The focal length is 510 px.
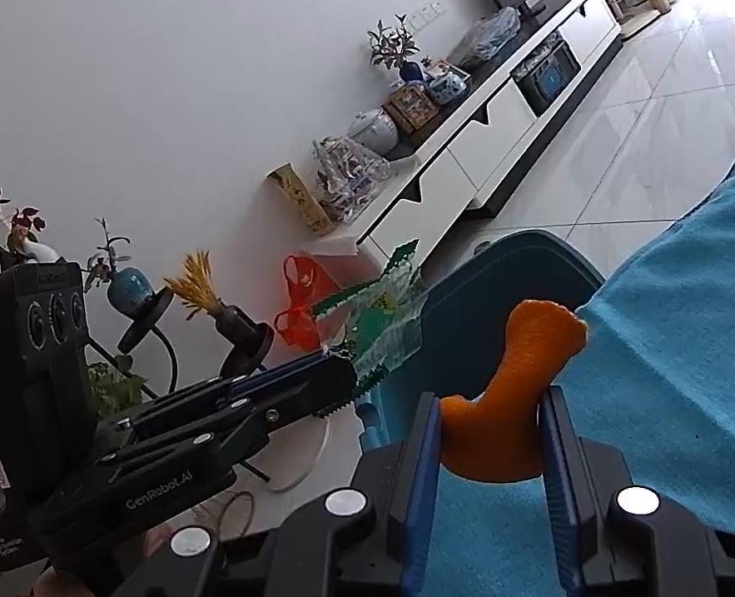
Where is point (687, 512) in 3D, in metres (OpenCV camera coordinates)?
(0.048, 0.035, 0.064)

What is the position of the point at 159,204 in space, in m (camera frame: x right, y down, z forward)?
(-0.689, -0.291, 1.553)

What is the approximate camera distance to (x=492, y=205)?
1.772m

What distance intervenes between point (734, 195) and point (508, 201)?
168.2cm

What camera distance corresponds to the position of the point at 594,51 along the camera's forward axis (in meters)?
2.055

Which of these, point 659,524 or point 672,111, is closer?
point 659,524

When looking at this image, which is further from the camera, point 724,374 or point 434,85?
point 434,85

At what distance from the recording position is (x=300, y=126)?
69.15 inches

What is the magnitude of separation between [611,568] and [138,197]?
66.67 inches

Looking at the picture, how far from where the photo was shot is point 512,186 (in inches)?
71.40

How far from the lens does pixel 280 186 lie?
171.8 centimetres

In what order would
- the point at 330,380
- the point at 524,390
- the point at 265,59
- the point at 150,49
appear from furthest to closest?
the point at 265,59 → the point at 150,49 → the point at 330,380 → the point at 524,390

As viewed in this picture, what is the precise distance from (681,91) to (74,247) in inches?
86.78

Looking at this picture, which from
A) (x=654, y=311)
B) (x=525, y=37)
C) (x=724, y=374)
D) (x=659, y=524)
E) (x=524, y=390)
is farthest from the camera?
(x=525, y=37)

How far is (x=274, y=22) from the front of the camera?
167.4cm

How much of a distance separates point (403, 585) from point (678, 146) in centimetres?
168.8

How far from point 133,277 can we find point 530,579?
52.56 inches

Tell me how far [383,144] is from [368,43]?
473 millimetres

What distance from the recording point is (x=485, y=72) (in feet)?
5.993

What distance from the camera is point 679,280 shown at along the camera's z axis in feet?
0.566

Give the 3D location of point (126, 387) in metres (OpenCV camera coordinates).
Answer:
(-0.664, 0.237, 1.268)

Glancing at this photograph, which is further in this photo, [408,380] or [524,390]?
[408,380]

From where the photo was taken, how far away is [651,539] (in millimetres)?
61
